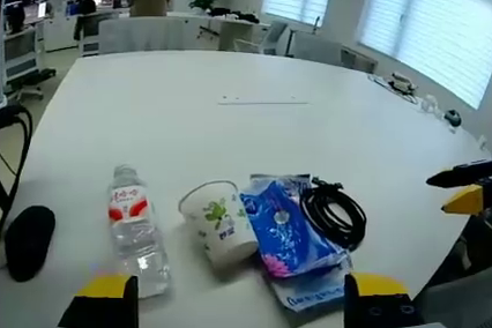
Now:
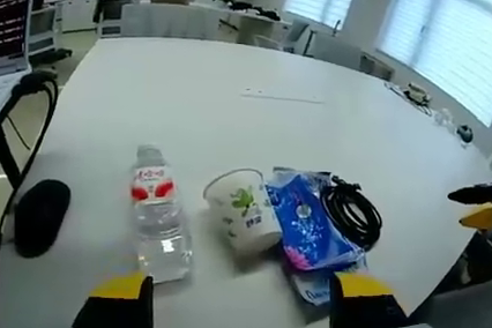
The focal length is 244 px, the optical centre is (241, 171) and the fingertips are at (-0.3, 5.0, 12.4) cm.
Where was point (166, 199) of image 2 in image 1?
[141, 218]
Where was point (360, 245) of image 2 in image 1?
[344, 246]
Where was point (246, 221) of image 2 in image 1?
[219, 233]
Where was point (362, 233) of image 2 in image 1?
[345, 234]
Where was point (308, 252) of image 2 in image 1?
[288, 258]
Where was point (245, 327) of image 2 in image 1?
out of view
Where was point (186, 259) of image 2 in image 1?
[164, 274]
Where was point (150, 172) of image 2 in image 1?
[124, 192]
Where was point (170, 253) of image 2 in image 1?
[147, 269]
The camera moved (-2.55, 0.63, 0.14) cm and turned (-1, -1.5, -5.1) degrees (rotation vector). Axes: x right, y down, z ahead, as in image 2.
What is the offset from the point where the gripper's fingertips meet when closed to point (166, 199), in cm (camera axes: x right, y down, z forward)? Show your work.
Same point in image 1: (141, 218)
Lens distortion: too large to triangulate
Depth ≈ 22.5 cm
Right of the camera ≈ -7.2 cm
Down from the camera ≈ 2.7 cm
From the fingertips = (right, down, depth) - fingertips = (-7.2, 2.7, 22.5) - (-0.3, 5.0, 12.4) = (-6.9, -2.3, 10.1) cm
Would closing now pinch that exact spot? no
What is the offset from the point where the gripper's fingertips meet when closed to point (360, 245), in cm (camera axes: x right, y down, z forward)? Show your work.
Same point in image 1: (344, 246)
Lens distortion: too large to triangulate
Depth ≈ 29.1 cm
Right of the camera ≈ 16.1 cm
Down from the camera ≈ 10.0 cm
From the fingertips = (right, down, depth) - fingertips = (16.1, 10.0, 29.1) - (-0.3, 5.0, 12.4) = (16.4, 5.0, 16.7) cm
Would closing now pinch that exact spot? no
